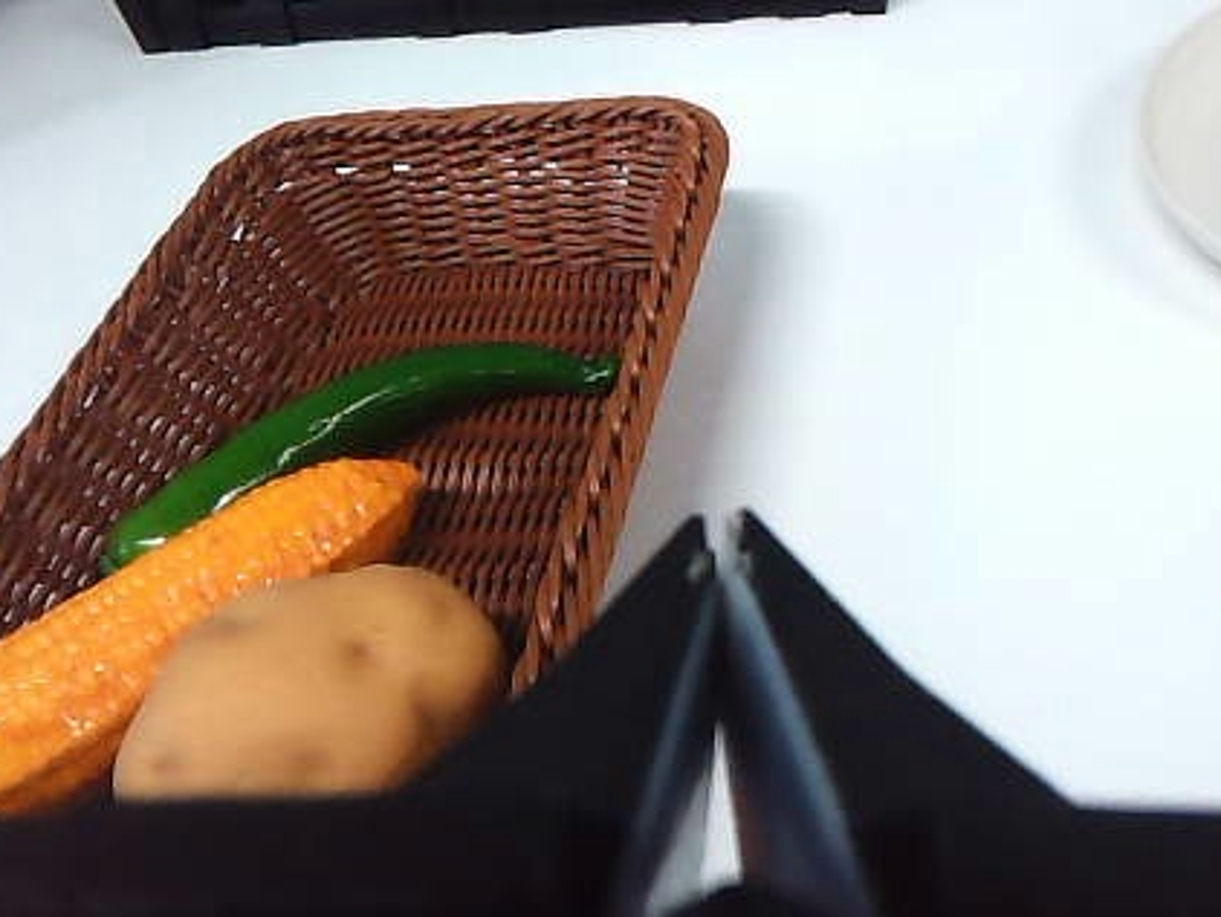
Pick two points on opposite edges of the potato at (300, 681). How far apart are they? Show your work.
Actual size ≈ 8.0 cm
Edge pixels: (150, 688), (506, 673)
Apparent size = sqrt((506 - 150)^2 + (688 - 673)^2) = 356 px
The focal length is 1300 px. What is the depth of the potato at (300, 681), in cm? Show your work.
Depth = focal length * actual size / apparent size = 1300 * 8.0 / 356 = 29.2 cm
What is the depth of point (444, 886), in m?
0.05
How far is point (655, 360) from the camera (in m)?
0.36
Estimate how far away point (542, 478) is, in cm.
40.3
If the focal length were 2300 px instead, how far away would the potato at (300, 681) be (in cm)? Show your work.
Depth = focal length * actual size / apparent size = 2300 * 8.0 / 356 = 51.7 cm
